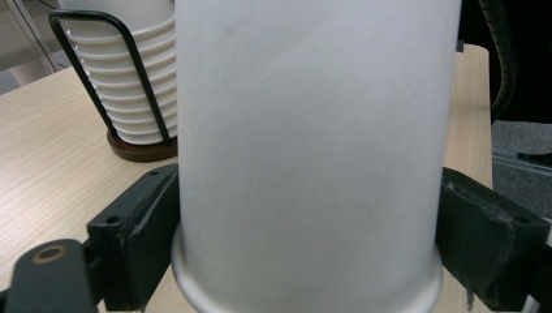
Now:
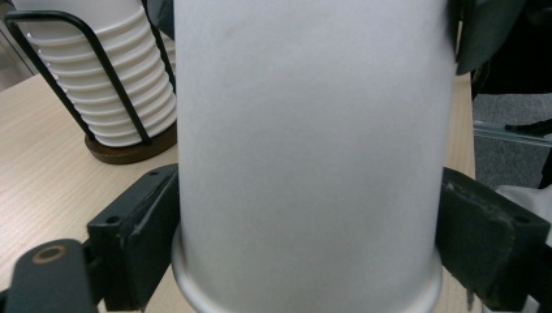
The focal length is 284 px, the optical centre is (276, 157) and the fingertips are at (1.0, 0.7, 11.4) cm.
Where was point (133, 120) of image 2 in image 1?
[157, 120]
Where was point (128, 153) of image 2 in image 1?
[148, 151]
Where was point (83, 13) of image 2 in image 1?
[124, 15]
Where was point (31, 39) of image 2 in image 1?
[70, 36]
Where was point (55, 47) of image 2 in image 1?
[92, 45]
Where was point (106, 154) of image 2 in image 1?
[126, 151]
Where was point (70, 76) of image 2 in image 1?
[102, 73]
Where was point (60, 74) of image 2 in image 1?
[92, 71]
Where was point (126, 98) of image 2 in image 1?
[153, 98]
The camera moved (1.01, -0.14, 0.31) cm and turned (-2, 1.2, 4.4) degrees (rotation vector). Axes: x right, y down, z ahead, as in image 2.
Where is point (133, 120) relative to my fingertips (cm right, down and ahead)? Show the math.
In image 1: (157, 120)
Lens distortion: small, but there's too little parallax to triangulate reliably
Depth by eye: about 23.2 cm
Right of the camera = (x - centre x) * depth / focal length = (133 - 276) * 23.2 / 284 = -11.7 cm
Down from the camera = (y - centre y) * depth / focal length = (120 - 157) * 23.2 / 284 = -3.0 cm
Offset = (right, down, depth) - fingertips = (-11.7, -3.0, 23.2) - (1.0, 0.7, 11.4) = (-12.7, -3.7, 11.8) cm
Between the fingers? no
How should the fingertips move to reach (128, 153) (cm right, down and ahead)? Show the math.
In image 1: (148, 151)
Lens distortion: small, but there's too little parallax to triangulate reliably
Depth by eye: about 24.4 cm
Right of the camera = (x - centre x) * depth / focal length = (128 - 276) * 24.4 / 284 = -12.7 cm
Down from the camera = (y - centre y) * depth / focal length = (153 - 157) * 24.4 / 284 = -0.3 cm
Offset = (right, down, depth) - fingertips = (-12.7, -0.3, 24.4) - (1.0, 0.7, 11.4) = (-13.7, -1.0, 13.0) cm
Between the fingers? no
